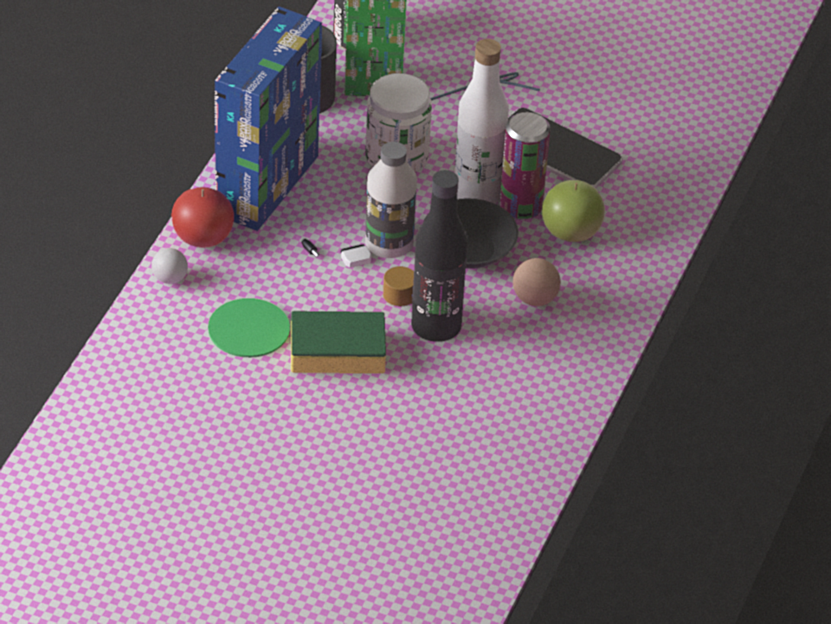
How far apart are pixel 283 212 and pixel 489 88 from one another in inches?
11.92

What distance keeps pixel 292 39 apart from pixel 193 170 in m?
1.382

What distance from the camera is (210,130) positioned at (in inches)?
225.44

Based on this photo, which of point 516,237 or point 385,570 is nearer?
point 385,570

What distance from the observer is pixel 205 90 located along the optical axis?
5795 millimetres

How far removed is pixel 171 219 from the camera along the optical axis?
4.330m

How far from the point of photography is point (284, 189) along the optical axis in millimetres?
4401

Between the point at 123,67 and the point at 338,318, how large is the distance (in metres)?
1.703

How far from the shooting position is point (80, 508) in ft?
13.229

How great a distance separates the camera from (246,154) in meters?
4.291

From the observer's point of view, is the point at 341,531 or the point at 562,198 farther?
the point at 562,198

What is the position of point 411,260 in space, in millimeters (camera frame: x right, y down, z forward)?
(-5, -62, 4343)

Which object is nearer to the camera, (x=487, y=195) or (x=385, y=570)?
(x=385, y=570)

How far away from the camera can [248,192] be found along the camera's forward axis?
4.331 meters

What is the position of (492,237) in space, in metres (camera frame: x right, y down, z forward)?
(0.094, -0.091, 4.369)

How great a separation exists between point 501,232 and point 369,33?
0.320 meters

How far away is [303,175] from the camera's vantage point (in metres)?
4.444
